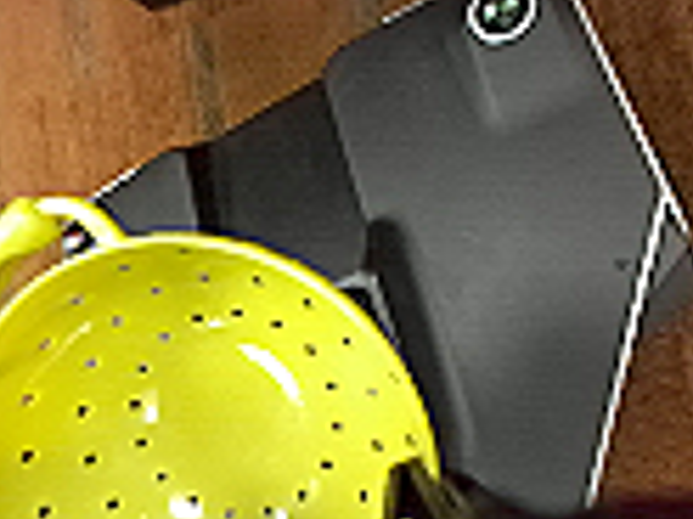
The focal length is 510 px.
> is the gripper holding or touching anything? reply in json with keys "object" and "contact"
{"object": "colander rim", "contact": "appears to be touching, grip unclear"}
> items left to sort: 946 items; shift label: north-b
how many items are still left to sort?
946 items
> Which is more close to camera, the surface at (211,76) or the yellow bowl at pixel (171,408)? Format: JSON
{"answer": "yellow bowl at pixel (171,408)"}
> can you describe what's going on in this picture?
a yellow colander with a loop handle takes up the lower left, overlapping a large dark grey object with angular edges and a small round emblem at the top. it all sits on a brown surface that looks like wood. a dark shape that's probably a gripper finger pokes in at the bottom by the colander's rim.
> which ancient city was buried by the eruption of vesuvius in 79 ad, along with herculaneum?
pompeii
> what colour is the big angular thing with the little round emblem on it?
dark grey
